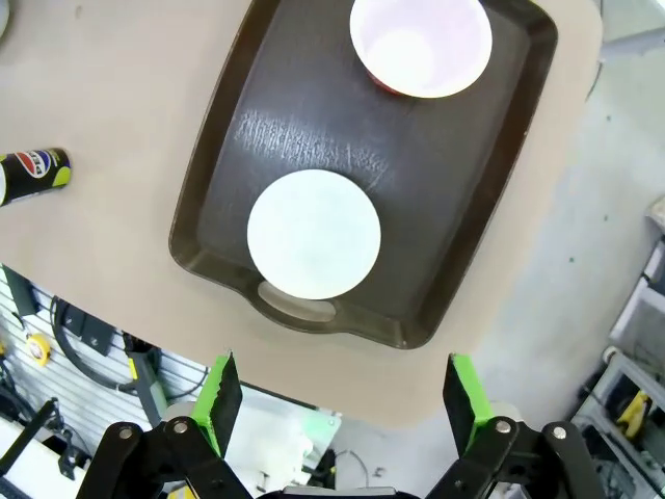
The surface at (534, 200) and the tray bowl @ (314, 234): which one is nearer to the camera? the tray bowl @ (314, 234)
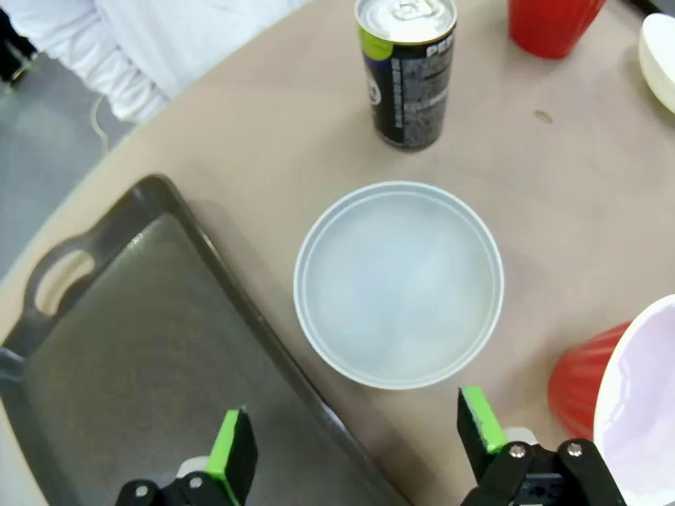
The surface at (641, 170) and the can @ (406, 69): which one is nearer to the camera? the can @ (406, 69)
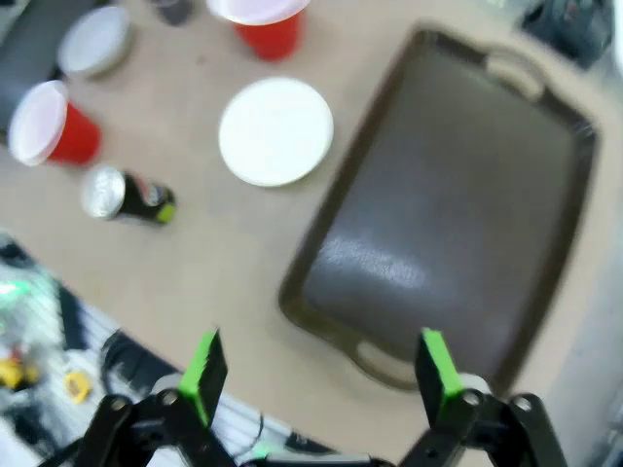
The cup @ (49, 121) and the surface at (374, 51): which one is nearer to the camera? the cup @ (49, 121)
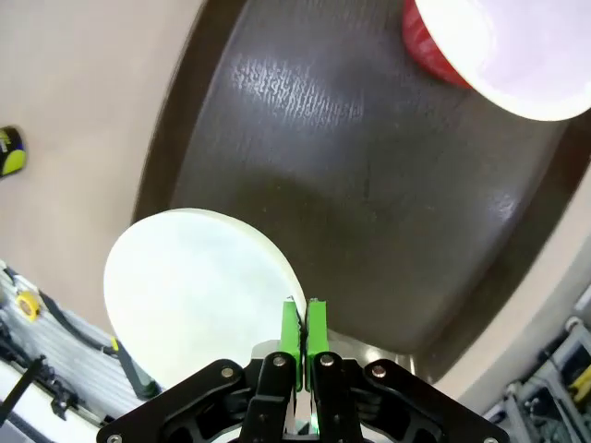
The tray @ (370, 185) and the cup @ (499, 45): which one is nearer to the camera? the cup
